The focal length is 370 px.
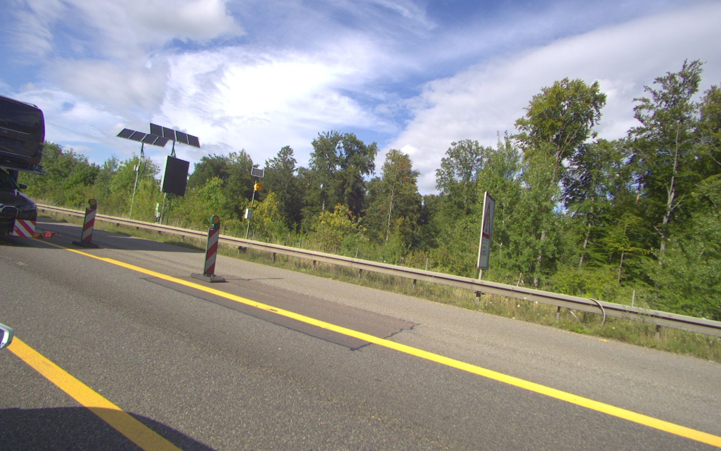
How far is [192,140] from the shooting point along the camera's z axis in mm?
22947

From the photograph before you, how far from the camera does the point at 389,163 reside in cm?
6695

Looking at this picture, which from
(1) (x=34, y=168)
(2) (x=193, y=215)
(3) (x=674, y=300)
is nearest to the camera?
(1) (x=34, y=168)

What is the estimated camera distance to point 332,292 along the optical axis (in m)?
9.38

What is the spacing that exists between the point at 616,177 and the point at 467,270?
3489cm

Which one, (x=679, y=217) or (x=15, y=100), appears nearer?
(x=15, y=100)

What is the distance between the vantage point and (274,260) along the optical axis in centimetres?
1446

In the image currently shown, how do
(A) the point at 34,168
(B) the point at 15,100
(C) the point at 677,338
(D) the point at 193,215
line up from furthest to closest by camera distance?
(D) the point at 193,215 > (A) the point at 34,168 > (B) the point at 15,100 > (C) the point at 677,338

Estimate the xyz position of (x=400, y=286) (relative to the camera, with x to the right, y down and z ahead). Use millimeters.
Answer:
(1177, 1492, 11405)

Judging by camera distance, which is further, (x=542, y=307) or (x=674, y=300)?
(x=674, y=300)

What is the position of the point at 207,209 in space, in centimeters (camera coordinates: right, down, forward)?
(-1584, -260, 3797)

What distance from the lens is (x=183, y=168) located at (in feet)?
72.9

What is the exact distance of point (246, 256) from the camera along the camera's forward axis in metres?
14.8

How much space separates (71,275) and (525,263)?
786 inches

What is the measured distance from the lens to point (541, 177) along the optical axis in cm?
2028

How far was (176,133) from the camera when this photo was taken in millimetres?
22786

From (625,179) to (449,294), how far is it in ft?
180

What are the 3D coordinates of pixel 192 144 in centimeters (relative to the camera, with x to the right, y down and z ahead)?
(-1036, -534, 2262)

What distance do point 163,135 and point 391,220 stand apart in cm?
4930

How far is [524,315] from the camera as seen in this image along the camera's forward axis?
9391 mm

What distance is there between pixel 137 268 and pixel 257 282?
2.86 metres

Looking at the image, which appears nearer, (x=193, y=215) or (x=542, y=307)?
(x=542, y=307)

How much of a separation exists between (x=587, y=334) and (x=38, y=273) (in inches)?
453
